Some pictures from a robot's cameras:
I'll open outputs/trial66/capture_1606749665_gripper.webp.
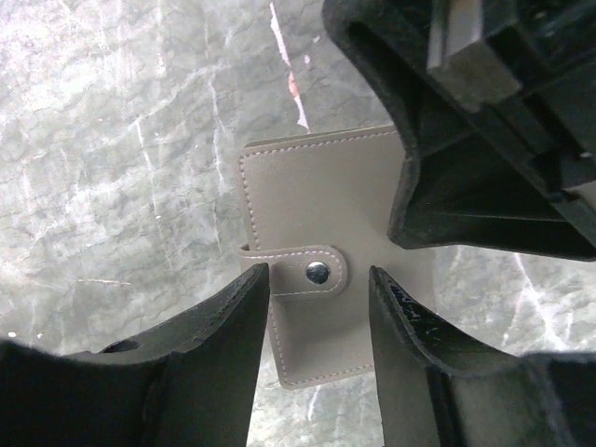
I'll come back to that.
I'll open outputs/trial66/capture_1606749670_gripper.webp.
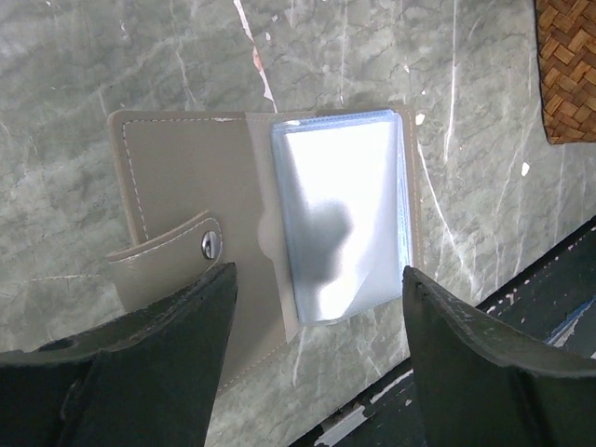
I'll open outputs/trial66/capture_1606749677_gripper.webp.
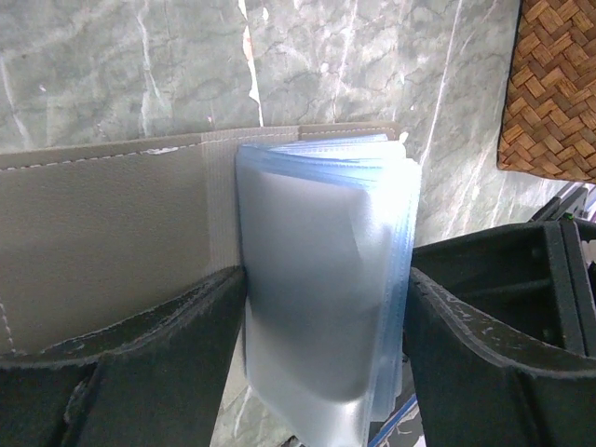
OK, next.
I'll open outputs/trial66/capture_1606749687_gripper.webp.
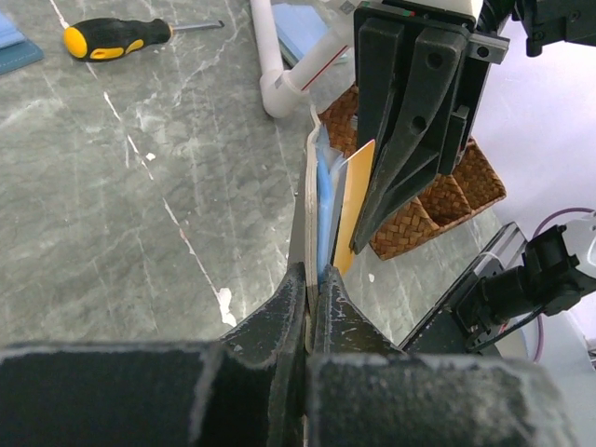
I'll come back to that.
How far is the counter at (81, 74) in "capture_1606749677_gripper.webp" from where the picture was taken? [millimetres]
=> 105 millimetres.
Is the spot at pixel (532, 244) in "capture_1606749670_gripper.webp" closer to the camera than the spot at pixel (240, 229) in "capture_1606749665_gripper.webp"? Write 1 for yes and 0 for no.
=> 0
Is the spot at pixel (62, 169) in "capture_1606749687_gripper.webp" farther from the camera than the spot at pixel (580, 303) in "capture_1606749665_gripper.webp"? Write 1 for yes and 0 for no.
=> 1
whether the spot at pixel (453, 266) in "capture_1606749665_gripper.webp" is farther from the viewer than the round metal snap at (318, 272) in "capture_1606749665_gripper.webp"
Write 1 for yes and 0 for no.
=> 1
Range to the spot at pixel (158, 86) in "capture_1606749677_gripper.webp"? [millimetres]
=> 118 millimetres.
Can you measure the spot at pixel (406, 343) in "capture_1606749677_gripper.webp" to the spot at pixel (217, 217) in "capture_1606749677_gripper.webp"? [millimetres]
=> 78 millimetres.
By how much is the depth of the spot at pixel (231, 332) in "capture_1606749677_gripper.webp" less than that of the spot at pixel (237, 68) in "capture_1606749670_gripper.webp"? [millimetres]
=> 36 millimetres.
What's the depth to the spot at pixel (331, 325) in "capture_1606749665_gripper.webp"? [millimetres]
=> 168 millimetres.
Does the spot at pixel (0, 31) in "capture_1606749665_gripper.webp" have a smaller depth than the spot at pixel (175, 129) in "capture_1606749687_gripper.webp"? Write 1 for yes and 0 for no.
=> 1
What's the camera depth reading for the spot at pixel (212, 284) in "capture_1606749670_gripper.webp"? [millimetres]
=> 123 millimetres.
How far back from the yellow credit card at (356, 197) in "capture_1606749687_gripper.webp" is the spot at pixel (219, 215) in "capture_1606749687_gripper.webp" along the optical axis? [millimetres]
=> 129 millimetres.
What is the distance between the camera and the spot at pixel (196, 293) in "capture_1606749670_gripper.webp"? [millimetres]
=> 113 millimetres.
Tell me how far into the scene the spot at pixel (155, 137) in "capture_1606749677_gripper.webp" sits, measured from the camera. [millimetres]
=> 121 millimetres.
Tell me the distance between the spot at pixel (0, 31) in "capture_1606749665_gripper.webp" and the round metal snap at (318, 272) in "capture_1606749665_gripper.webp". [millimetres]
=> 152 millimetres.
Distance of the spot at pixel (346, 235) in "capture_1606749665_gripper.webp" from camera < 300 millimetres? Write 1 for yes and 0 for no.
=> 1
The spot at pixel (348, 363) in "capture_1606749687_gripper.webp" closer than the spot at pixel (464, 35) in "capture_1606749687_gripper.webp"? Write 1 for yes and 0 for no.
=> 1
